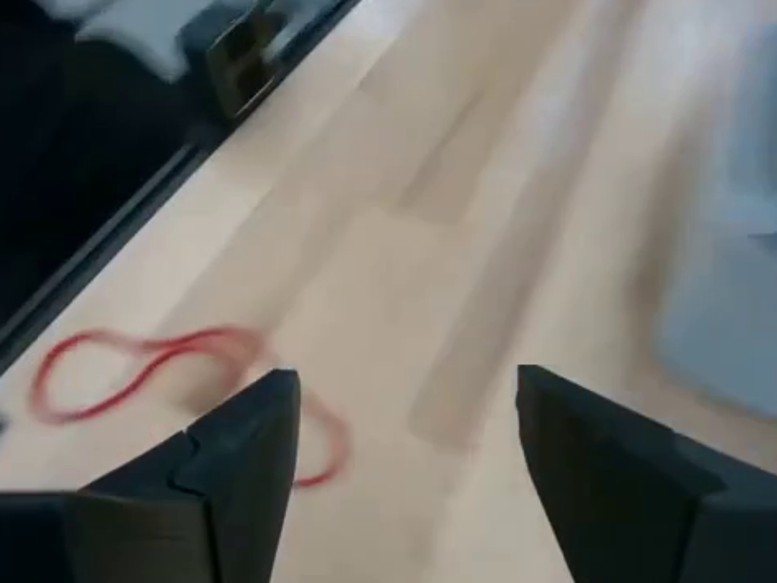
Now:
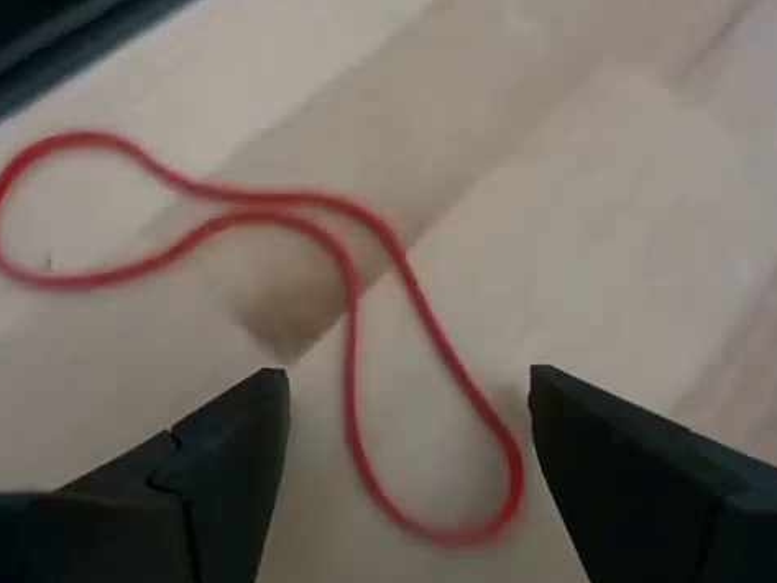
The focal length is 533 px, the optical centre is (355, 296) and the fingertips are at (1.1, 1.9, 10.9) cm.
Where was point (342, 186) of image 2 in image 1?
[224, 320]
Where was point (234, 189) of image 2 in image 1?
[164, 341]
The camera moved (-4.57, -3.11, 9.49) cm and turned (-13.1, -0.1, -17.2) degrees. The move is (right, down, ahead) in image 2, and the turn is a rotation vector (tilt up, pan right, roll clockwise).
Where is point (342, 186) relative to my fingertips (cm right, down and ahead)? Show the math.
Same point in image 1: (224, 320)
Lens distortion: small
With the camera's turn undone = (224, 320) rotated by (13.1, 0.1, 17.2) degrees = (239, 158)
Disparity in x = 239 - 342 = -103 px
Pixels from centre = 239 - 355 = -116 px
Depth = (focal length × move right - pixels from centre × move ahead) / disparity = (533 × (-4.57) - (-116) × 9.49) / (-103) = (-2435.81 - (-1100.84)) / (-103) = -1334.97 / (-103) = 13.0 cm
Right of the camera = (x - centre x) × depth / focal length = (342 - 355) × 13.0 / 533 = -0.3 cm
Down from the camera = (y - centre y) × depth / focal length = (186 - 296) × 13.0 / 533 = -2.7 cm
From the fingertips = (right, down, depth) - fingertips = (-0.3, -2.7, 13.0) - (1.1, 1.9, 10.9) = (-1.4, -4.6, 2.1) cm
Would the fingertips close on that exact spot? no
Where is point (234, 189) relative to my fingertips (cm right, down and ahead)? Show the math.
Same point in image 1: (164, 341)
Lens distortion: small
With the camera's turn undone = (164, 341) rotated by (13.1, 0.1, 17.2) degrees = (175, 160)
Disparity in x = 175 - 234 = -59 px
Pixels from centre = 175 - 355 = -180 px
Depth = (focal length × move right - pixels from centre × move ahead) / disparity = (533 × (-4.57) - (-180) × 9.49) / (-59) = (-2435.81 - (-1708.2)) / (-59) = -727.61 / (-59) = 12.3 cm
Right of the camera = (x - centre x) × depth / focal length = (234 - 355) × 12.3 / 533 = -2.8 cm
Down from the camera = (y - centre y) × depth / focal length = (189 - 296) × 12.3 / 533 = -2.5 cm
From the fingertips = (right, down, depth) - fingertips = (-2.8, -2.5, 12.3) - (1.1, 1.9, 10.9) = (-3.9, -4.4, 1.4) cm
Would the fingertips close on that exact spot? no
